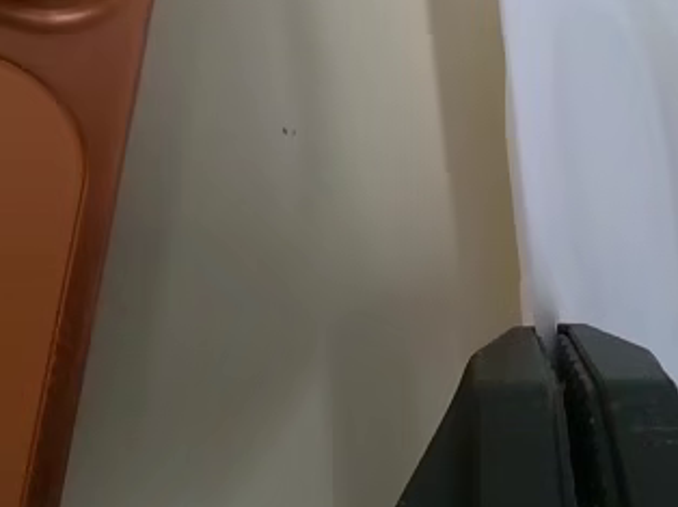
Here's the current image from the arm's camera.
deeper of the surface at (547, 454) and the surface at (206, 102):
The surface at (206, 102)
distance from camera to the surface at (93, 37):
8.8 cm
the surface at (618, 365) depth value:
7.9 cm
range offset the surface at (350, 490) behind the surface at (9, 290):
2.8 cm
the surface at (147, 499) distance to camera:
9.1 cm
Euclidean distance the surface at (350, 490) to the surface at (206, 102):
5.0 cm
